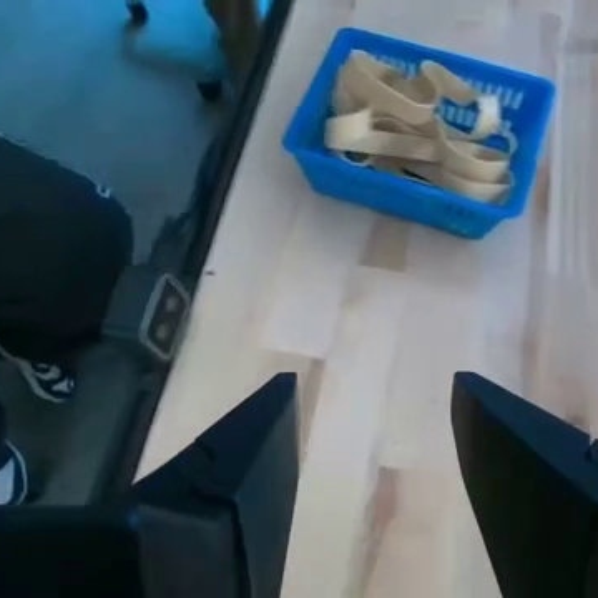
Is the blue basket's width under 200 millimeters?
Yes

